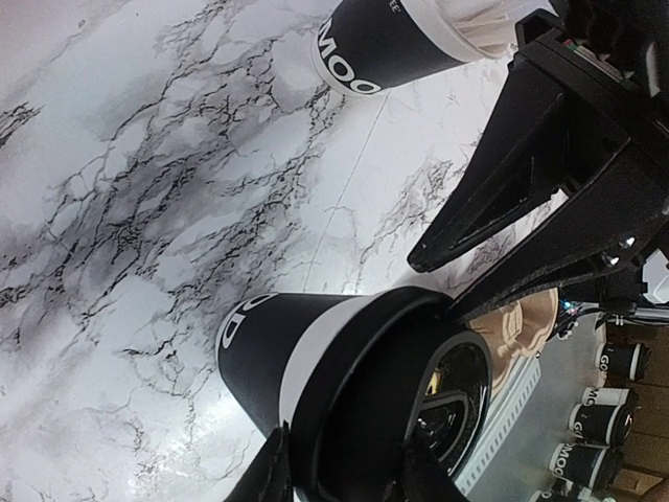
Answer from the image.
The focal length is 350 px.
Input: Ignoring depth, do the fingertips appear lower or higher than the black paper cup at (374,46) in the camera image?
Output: lower
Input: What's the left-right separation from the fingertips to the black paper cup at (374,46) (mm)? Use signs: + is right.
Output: 17
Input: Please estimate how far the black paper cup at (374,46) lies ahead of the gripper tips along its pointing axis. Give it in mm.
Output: 141
